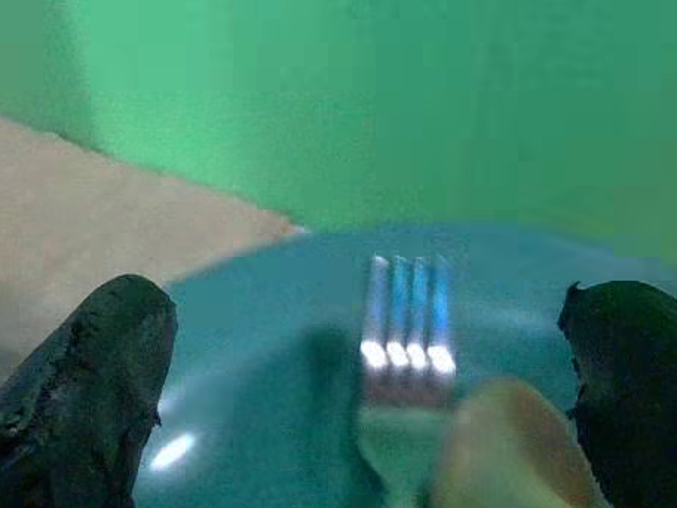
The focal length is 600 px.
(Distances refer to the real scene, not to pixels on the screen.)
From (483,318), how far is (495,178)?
3.35 inches

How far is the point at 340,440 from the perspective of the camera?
0.155 meters

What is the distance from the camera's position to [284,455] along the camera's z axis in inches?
6.02

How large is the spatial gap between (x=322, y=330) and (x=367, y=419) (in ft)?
0.088

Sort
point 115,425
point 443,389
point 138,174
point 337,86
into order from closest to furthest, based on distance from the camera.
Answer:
point 115,425
point 443,389
point 337,86
point 138,174

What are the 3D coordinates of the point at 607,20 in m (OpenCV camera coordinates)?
(0.078, -0.068, 0.177)

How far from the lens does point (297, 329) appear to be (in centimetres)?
16.5

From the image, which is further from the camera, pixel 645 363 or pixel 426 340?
pixel 426 340

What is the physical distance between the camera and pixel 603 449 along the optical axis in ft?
0.300

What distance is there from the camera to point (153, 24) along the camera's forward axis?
10.37 inches

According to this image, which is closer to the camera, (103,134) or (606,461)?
(606,461)

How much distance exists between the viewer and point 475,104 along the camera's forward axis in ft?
0.700

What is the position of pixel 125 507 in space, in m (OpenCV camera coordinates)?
(-0.028, 0.034, 0.080)

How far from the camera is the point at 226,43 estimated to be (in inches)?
9.85

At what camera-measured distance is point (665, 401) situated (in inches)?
3.03

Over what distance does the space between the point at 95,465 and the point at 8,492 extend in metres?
0.012

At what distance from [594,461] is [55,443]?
0.077m

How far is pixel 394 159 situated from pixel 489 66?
58 millimetres

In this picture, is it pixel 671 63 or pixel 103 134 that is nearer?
pixel 671 63

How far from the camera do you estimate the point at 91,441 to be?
72 mm

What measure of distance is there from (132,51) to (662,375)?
269 mm

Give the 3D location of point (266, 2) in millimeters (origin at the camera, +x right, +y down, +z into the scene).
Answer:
(-28, -96, 229)

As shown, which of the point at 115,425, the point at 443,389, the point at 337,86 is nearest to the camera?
the point at 115,425
